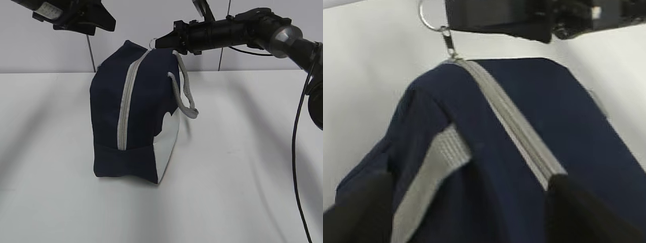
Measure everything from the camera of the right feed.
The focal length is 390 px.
The point at 637,79 and the point at 416,42: which is further from the camera? point at 637,79
The point at 339,133 is how far from the camera in mm? Just the number. 378
How far away from the viewer does the point at 440,56 sit in mm? Just the number. 463
the camera and the point at 605,230 less than 100 millimeters apart? Reply YES or NO. YES
Give me the depth of the point at 573,26. [mm] Just the number. 238
What's the depth of the point at 615,43 in this frame in mm? Just the number. 591
need distance the point at 573,26 to the point at 615,43
[mm] Just the number. 386
